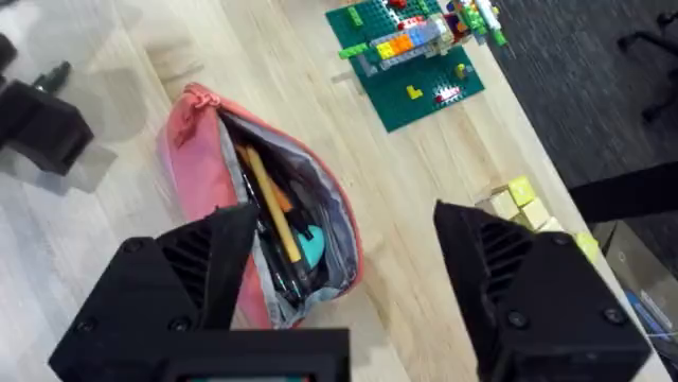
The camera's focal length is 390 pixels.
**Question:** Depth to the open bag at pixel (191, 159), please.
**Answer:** 31 centimeters from the camera.

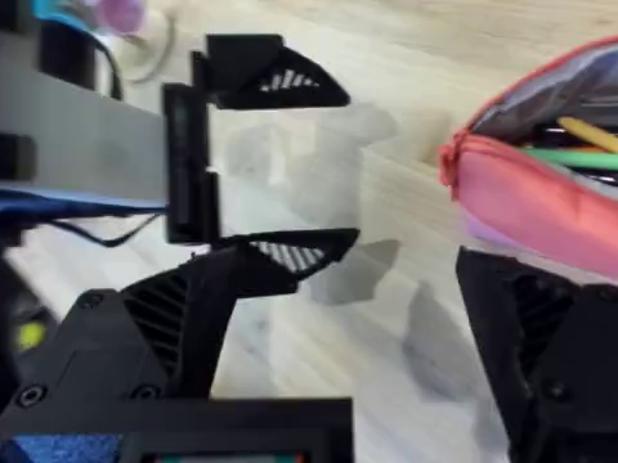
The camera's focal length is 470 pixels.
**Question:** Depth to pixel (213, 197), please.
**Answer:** 33 centimeters from the camera.

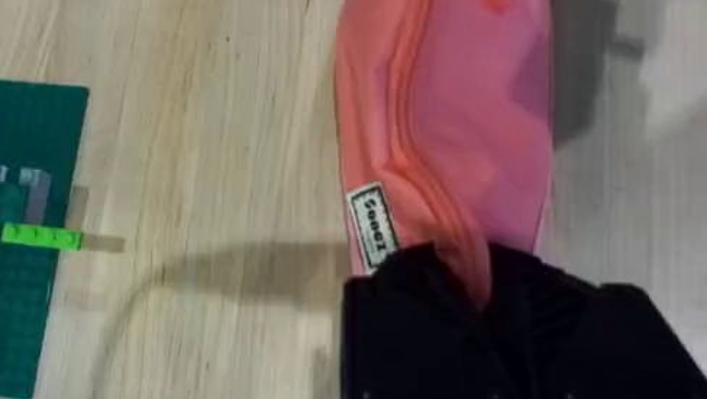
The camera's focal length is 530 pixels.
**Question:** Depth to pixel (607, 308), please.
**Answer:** 14 centimeters from the camera.

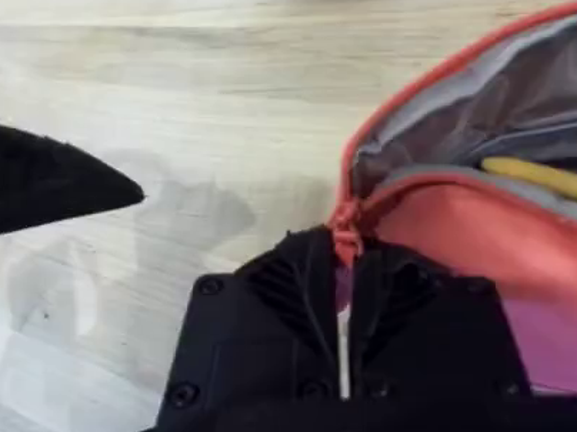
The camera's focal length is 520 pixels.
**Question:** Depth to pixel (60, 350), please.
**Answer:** 35 centimeters from the camera.

